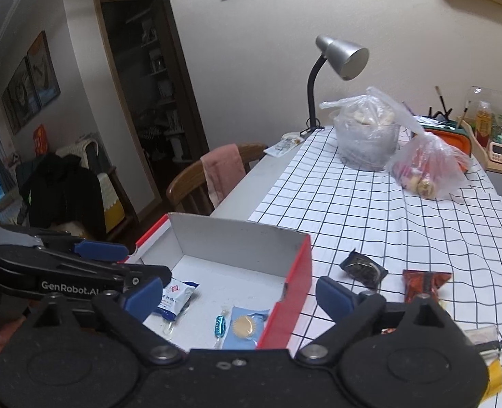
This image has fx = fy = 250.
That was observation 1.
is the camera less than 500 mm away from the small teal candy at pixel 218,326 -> Yes.
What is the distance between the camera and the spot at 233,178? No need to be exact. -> Its depth is about 950 mm.
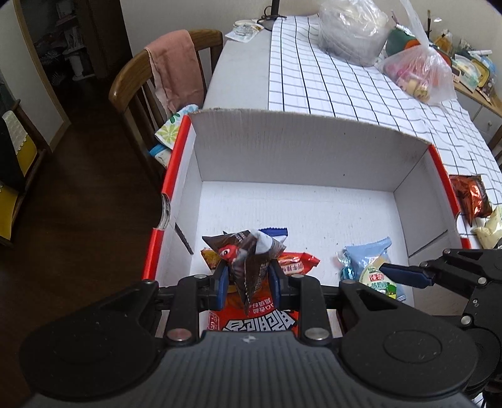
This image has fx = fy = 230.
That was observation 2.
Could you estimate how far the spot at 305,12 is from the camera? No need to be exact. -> Estimated at 627 mm.
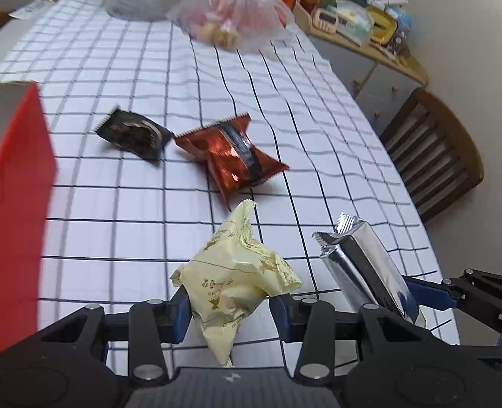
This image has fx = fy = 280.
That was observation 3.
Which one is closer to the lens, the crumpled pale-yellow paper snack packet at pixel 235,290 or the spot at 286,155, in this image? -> That would be the crumpled pale-yellow paper snack packet at pixel 235,290.
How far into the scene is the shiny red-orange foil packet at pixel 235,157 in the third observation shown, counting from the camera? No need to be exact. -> Roughly 263 mm from the viewpoint.
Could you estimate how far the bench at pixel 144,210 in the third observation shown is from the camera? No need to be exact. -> Its depth is about 251 mm.
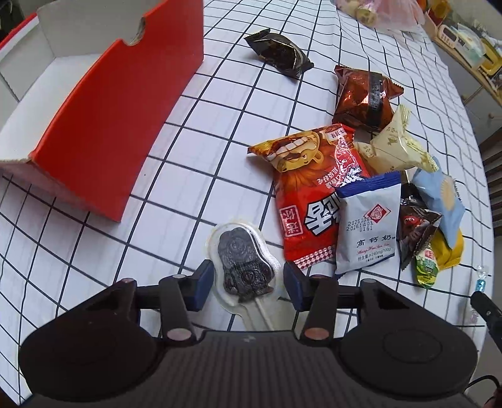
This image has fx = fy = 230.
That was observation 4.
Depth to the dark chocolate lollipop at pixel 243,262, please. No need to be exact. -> 147 mm, roughly.
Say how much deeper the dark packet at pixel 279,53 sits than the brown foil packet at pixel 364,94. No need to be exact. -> Something like 34 mm.
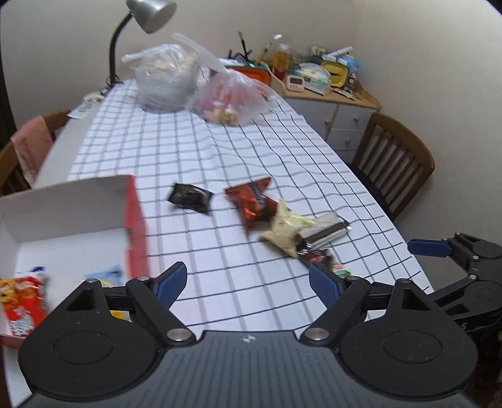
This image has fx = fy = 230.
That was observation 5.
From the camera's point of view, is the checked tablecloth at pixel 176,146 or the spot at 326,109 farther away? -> The spot at 326,109 is the more distant one.
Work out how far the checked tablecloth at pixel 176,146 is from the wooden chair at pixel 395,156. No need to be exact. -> approx 998 mm
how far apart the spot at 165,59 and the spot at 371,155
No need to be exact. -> I'd say 1046 mm.
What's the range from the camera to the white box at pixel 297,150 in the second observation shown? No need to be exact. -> That's 244 mm.
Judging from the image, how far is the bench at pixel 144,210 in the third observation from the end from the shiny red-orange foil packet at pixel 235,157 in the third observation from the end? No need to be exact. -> They're about 98 mm apart.
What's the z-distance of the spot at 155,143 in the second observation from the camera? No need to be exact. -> I'd estimate 614 mm.
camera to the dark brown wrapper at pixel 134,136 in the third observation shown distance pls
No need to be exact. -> Approximately 269 mm.
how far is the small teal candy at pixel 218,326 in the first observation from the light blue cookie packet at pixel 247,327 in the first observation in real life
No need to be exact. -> Best guess: 49 mm.
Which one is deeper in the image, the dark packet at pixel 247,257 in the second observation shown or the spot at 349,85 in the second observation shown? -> The spot at 349,85 in the second observation shown is further.
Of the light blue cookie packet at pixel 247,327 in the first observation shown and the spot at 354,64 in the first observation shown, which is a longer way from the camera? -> The spot at 354,64 in the first observation shown is further away.
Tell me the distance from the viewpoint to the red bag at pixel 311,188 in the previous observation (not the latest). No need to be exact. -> Roughly 166 mm.
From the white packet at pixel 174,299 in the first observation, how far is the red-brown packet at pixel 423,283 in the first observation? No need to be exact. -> Around 389 mm, point to point.
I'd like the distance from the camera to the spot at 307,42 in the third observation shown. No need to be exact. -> Approximately 650 mm.
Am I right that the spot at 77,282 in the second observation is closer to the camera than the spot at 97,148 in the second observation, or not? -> Yes.
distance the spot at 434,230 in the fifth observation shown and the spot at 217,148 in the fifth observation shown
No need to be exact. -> Roughly 993 mm in a straight line.
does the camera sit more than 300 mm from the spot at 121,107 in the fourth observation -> No.
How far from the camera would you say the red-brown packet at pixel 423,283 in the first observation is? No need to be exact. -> Somewhere near 290 mm.
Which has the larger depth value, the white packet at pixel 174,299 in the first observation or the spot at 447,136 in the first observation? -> The spot at 447,136 in the first observation is deeper.
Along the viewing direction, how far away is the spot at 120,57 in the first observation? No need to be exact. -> Looks like 2477 mm.
